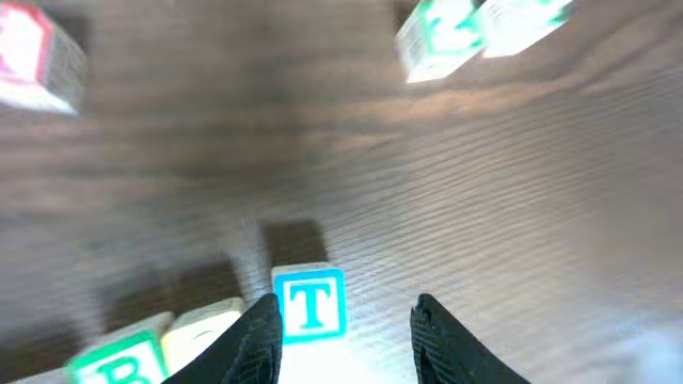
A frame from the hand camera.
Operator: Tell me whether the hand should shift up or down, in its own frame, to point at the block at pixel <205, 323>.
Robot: down
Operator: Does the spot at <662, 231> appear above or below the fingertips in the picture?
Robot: above
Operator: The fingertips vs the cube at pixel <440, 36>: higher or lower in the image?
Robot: lower
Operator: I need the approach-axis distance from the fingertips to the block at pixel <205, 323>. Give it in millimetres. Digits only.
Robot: 29
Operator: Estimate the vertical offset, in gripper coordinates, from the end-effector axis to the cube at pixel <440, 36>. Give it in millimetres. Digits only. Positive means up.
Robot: 66
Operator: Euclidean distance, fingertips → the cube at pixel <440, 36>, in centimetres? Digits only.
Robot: 15.0
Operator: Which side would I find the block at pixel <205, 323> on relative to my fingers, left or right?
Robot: left
